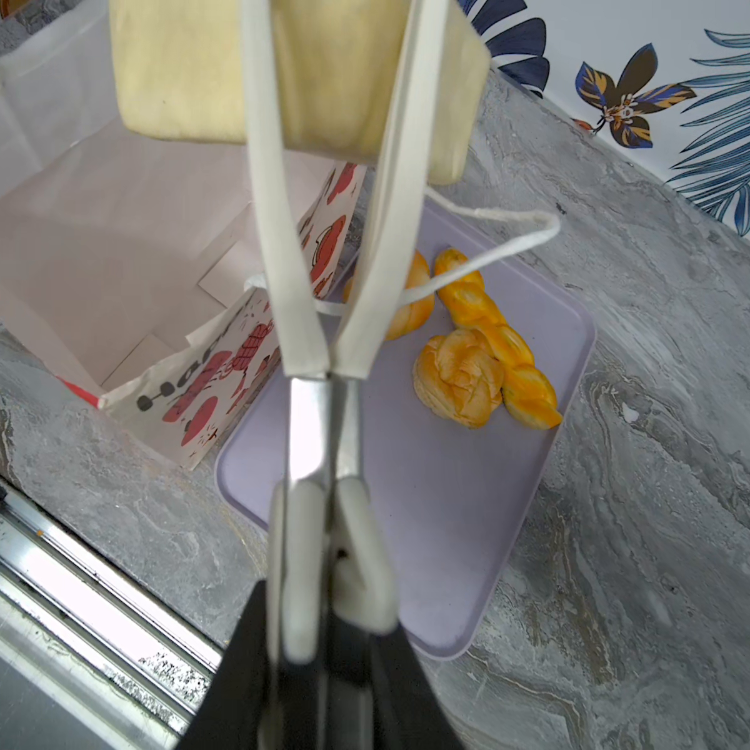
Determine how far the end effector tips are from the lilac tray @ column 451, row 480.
The distance separating the lilac tray from the fingertips is 35 cm.
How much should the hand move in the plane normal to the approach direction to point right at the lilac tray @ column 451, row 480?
The alignment correction needed for the lilac tray @ column 451, row 480 in the gripper frame is 12 cm to the right and 19 cm down.
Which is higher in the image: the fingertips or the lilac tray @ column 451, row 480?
In the image, the lilac tray @ column 451, row 480 appears higher than the fingertips.
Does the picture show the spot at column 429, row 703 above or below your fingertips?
The spot at column 429, row 703 appears below the fingertips in the picture.
